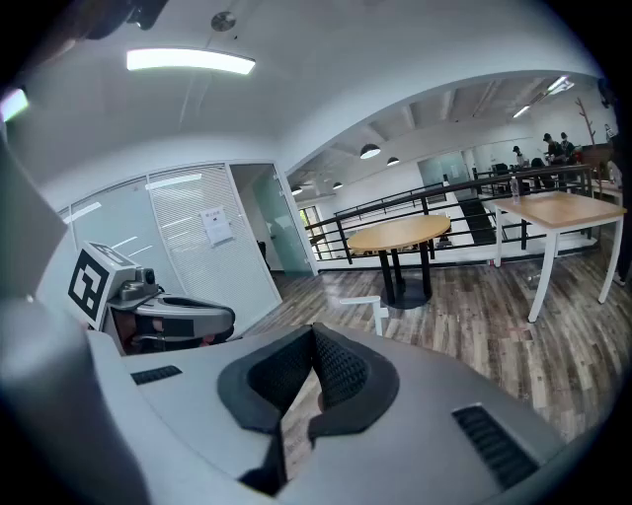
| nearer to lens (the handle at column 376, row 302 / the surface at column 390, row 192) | the handle at column 376, row 302 |
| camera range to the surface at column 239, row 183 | 273 cm |
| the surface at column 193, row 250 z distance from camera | 154 cm |
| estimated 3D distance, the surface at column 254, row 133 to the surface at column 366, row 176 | 596 cm |
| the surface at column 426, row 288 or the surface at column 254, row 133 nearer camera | the surface at column 426, row 288 |
